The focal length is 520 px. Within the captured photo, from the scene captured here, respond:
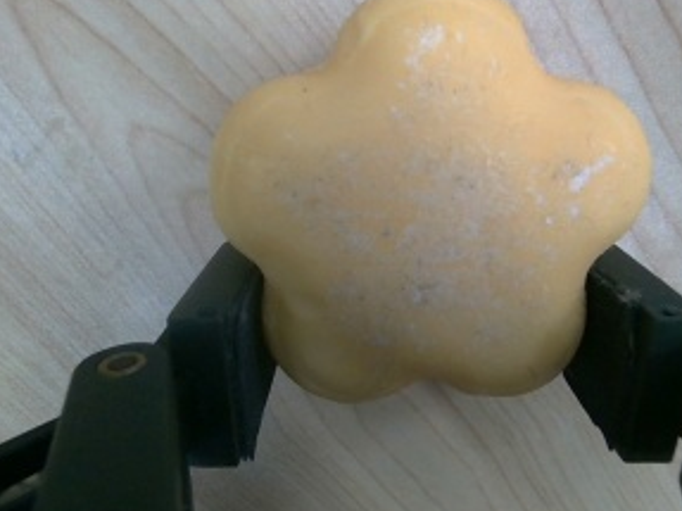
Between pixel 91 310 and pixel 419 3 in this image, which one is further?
pixel 91 310

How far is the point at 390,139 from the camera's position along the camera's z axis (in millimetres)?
64

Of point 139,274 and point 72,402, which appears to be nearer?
point 72,402

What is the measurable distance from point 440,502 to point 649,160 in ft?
0.296

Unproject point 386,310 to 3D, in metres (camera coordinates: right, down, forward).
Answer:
(0.006, 0.008, 0.071)

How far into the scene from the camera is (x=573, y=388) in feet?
0.282

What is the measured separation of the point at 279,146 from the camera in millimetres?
66

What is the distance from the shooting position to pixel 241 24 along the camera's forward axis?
0.312ft

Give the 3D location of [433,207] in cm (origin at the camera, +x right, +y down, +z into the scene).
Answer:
(1.2, -0.6, 6.6)

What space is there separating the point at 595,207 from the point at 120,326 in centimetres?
9.4

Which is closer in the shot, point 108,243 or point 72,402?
point 72,402

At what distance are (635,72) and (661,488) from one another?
9.6cm

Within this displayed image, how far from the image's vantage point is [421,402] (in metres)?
0.113

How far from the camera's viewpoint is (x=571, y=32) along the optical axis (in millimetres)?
92

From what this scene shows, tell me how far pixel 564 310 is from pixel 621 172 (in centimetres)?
2.1

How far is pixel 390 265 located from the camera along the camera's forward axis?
0.225ft

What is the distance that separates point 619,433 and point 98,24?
111 mm

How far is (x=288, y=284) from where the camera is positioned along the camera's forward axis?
0.239 ft

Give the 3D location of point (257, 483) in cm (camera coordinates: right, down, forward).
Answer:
(-1.9, 5.2, 12.0)

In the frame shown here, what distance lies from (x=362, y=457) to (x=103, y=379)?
0.224ft

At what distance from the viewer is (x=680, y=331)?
64 mm
